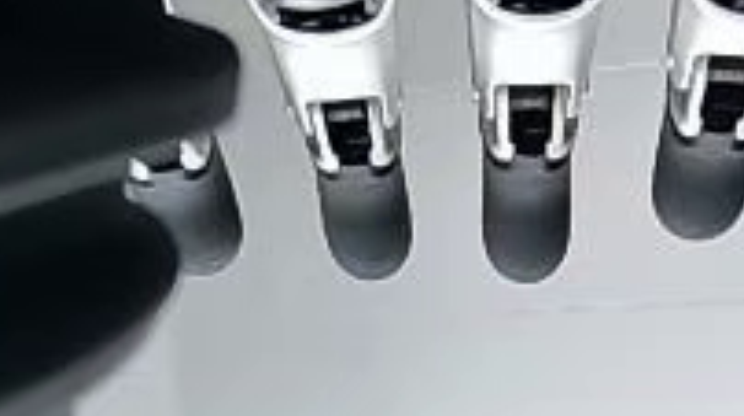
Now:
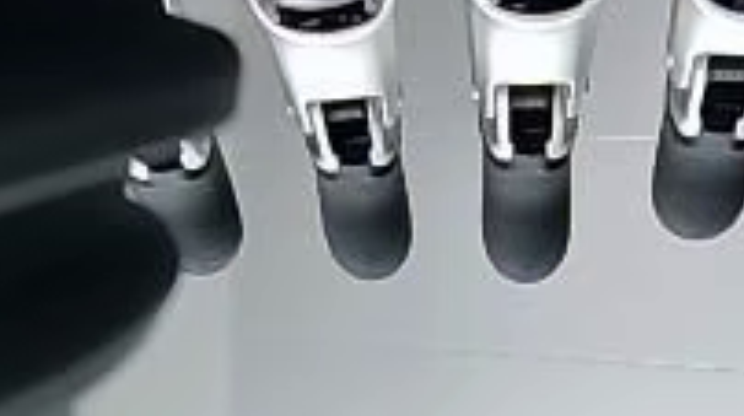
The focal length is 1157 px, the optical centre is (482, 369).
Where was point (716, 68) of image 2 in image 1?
on the gripper
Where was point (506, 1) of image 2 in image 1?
on the gripper
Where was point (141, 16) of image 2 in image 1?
on the gripper
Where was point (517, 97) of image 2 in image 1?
on the gripper
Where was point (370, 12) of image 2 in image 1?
on the gripper
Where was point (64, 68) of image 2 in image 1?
on the gripper
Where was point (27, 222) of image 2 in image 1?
on the gripper
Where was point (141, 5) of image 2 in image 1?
on the gripper
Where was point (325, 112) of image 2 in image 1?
on the gripper
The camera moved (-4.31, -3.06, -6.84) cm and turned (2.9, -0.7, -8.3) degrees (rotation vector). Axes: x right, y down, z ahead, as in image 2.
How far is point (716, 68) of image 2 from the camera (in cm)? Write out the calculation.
Same point in image 1: it moves with the camera, so can't triangulate
Depth ≈ 15.6 cm
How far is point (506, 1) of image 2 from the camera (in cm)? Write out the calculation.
Same point in image 1: it moves with the camera, so can't triangulate
Depth ≈ 14.0 cm
